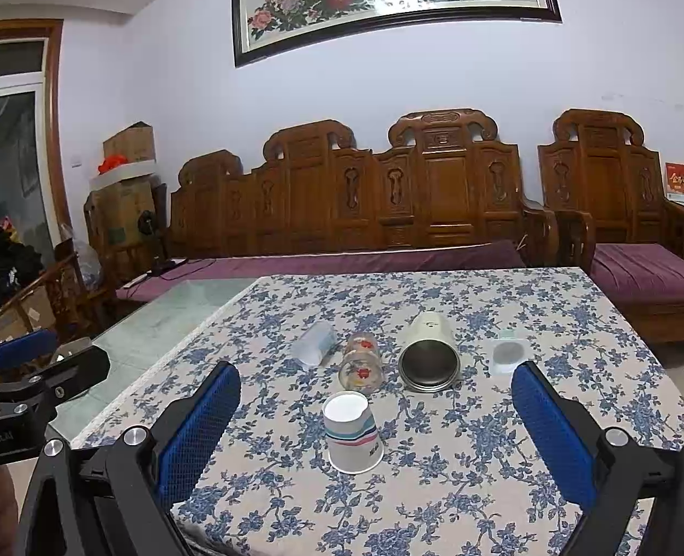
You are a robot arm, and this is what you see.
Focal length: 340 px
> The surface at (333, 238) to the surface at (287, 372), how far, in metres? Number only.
1.17
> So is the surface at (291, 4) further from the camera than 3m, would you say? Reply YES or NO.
NO
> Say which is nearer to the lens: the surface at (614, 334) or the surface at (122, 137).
surface at (614, 334)
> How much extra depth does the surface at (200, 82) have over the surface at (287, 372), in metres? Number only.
1.19
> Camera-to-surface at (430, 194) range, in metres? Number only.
1.50
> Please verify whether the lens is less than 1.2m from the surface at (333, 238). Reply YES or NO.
NO
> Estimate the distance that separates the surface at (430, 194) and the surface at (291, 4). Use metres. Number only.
1.37
